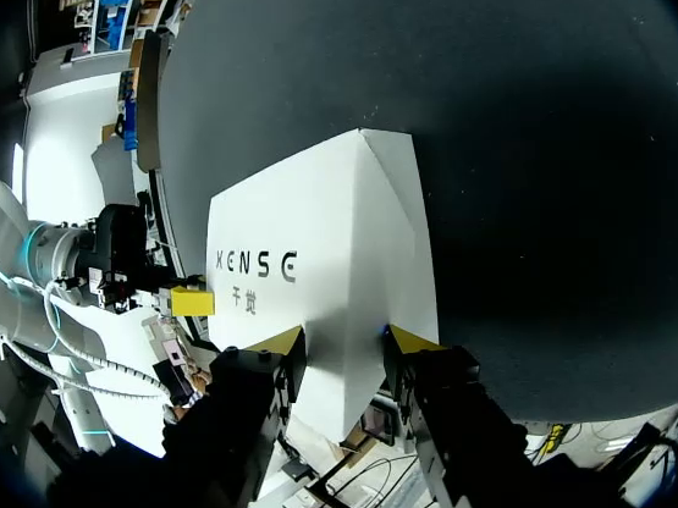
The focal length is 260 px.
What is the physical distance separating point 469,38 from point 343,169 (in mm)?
96

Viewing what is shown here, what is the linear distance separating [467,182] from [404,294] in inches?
2.50

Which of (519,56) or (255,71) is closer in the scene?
(519,56)

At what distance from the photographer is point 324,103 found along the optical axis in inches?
6.09

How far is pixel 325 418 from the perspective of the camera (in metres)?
0.118

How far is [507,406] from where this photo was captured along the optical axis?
0.391 feet

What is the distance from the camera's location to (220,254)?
0.206 meters

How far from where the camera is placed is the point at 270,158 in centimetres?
21.2

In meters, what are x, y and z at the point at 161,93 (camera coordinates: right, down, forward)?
(-0.558, -0.483, 0.538)

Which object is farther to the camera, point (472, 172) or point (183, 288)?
point (183, 288)

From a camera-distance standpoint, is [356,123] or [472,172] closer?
[472,172]

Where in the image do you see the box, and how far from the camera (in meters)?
(319, 252), 0.120 meters

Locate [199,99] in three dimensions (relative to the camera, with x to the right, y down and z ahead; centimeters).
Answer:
(-22.2, -23.7, 30.7)

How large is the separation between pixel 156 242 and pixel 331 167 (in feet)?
4.764

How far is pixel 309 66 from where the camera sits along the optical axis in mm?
153

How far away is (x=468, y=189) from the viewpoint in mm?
111

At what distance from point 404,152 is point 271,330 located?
4.93 inches

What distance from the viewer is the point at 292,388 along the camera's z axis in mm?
91
